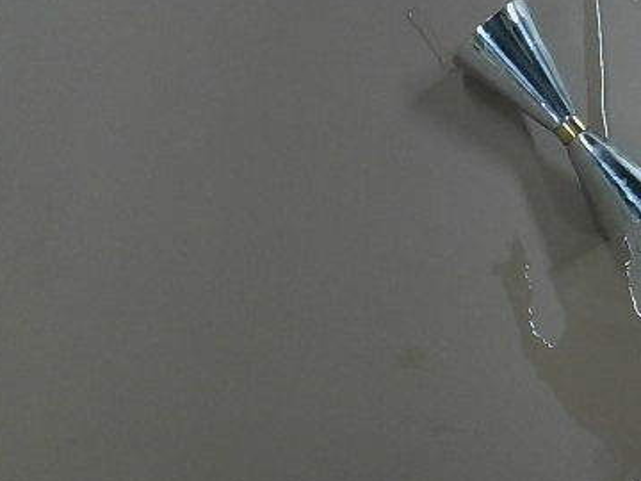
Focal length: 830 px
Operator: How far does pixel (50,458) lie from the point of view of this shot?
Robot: roughly 34.5 cm
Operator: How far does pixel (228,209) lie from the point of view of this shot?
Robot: roughly 38.2 cm
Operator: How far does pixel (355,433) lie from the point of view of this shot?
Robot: roughly 35.8 cm
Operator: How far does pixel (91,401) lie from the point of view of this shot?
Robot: roughly 35.3 cm
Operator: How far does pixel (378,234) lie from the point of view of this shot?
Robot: roughly 38.5 cm
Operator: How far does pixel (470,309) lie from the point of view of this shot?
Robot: roughly 37.9 cm
